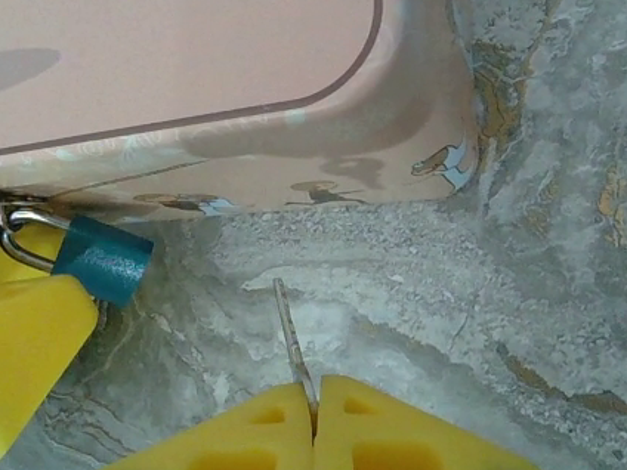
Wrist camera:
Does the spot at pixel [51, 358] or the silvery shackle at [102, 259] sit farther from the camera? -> The silvery shackle at [102, 259].
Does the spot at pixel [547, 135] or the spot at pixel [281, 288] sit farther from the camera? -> The spot at pixel [281, 288].
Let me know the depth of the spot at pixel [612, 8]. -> Somewhere near 154 mm.
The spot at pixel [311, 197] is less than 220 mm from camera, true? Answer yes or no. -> yes
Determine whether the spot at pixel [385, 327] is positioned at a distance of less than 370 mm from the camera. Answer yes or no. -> yes
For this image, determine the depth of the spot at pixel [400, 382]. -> Somewhere near 165 mm.
